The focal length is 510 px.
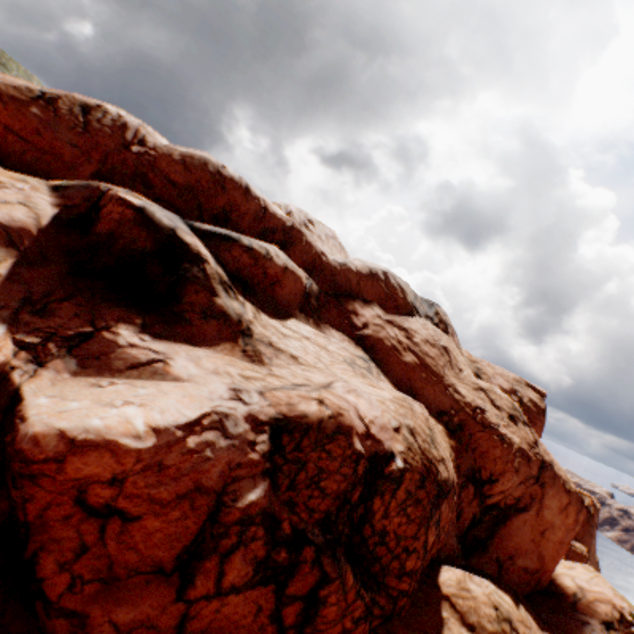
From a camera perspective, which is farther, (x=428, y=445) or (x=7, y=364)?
(x=428, y=445)

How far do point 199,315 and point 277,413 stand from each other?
6530 millimetres

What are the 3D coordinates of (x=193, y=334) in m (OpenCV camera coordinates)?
(-4.96, 0.76, 21.21)

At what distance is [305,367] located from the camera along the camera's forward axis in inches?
885

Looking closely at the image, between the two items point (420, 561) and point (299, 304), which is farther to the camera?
point (299, 304)

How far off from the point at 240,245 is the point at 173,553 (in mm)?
15479

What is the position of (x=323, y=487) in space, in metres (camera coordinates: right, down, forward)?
(0.26, 5.67, 16.64)

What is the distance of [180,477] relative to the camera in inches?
580

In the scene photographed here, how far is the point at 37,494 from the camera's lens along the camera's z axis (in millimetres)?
13651

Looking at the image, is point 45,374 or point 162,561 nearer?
point 162,561

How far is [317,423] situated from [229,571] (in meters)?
5.43

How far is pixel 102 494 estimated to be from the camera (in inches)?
546

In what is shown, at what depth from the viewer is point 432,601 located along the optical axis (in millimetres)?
20751

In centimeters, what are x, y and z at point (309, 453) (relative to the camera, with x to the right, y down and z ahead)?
(-22, 466, 1711)

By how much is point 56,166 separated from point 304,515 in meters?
22.4

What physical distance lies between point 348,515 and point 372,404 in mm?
4696

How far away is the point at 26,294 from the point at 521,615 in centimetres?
2585

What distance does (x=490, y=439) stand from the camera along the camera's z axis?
29558mm

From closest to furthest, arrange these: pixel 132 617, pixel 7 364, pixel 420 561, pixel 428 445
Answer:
pixel 132 617, pixel 7 364, pixel 420 561, pixel 428 445

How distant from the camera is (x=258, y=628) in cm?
1549

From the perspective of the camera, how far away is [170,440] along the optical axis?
14.6 metres

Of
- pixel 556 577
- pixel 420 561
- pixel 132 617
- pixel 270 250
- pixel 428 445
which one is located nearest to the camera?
pixel 132 617

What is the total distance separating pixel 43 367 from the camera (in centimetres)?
1720
